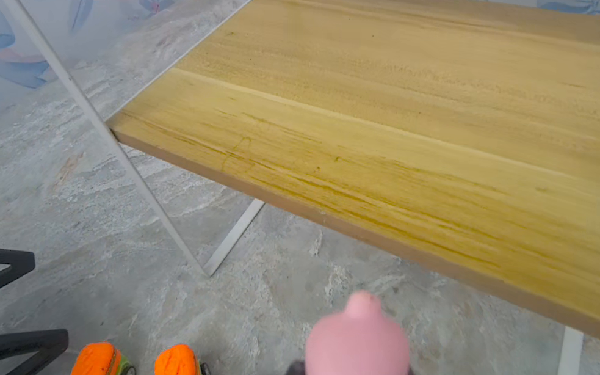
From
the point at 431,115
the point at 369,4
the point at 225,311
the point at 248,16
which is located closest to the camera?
the point at 431,115

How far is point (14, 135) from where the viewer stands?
1.881ft

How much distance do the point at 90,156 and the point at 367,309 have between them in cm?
50.2

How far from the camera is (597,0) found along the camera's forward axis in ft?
1.304

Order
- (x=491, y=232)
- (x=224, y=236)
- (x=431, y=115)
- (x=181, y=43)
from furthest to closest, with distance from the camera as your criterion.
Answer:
(x=181, y=43) > (x=224, y=236) > (x=431, y=115) > (x=491, y=232)

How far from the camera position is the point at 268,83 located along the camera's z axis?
0.257 meters

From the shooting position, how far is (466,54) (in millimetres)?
237

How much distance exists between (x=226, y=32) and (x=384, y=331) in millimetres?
268

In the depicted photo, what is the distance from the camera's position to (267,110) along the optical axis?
24.1 cm

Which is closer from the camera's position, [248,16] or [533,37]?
[533,37]

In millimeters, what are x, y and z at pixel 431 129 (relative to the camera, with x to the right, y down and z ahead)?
(68, -28, 204)

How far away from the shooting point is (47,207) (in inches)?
18.79

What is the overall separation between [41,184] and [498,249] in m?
0.505

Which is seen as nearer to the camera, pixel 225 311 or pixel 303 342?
pixel 303 342

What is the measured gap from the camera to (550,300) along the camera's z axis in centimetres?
14.2

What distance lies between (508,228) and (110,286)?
348mm

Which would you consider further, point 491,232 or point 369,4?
point 369,4

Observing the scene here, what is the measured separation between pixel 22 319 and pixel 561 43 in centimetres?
46.4

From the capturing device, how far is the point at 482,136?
0.638ft

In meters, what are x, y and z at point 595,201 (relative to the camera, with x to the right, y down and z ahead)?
(0.124, 0.006, 0.160)

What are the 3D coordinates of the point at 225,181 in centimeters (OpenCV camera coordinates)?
(-3.7, -0.4, 22.2)

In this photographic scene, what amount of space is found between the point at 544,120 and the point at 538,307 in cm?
9.2

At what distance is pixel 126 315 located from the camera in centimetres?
37.6
